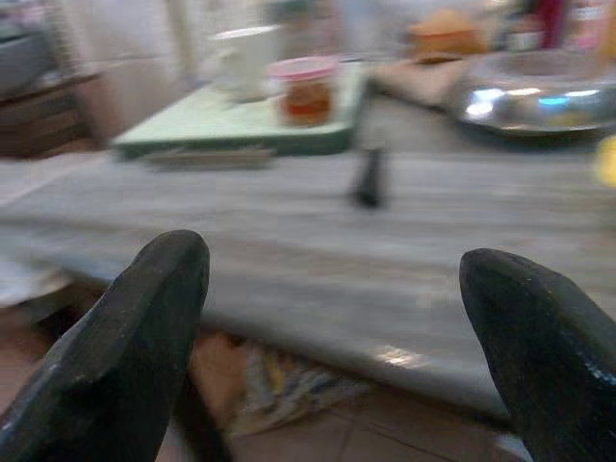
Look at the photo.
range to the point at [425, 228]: 26.1 centimetres
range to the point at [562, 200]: 26.9 centimetres
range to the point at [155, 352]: 6.8 centimetres
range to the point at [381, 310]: 20.7 centimetres
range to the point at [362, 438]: 84.7 centimetres
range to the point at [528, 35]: 49.6 centimetres
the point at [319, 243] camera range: 26.3 centimetres
